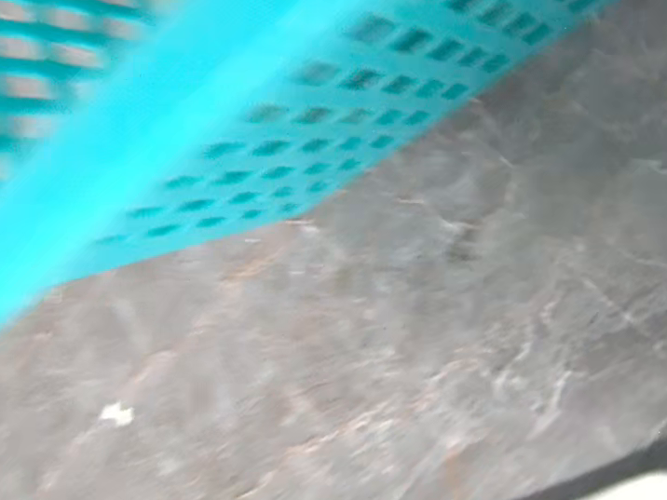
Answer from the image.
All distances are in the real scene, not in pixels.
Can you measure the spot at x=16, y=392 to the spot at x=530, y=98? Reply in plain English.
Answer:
My estimate is 23.8 centimeters.
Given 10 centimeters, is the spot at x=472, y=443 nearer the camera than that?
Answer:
no
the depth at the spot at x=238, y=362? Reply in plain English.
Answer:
About 20.3 centimeters from the camera.
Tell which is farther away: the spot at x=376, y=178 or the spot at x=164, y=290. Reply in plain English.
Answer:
The spot at x=164, y=290 is further.
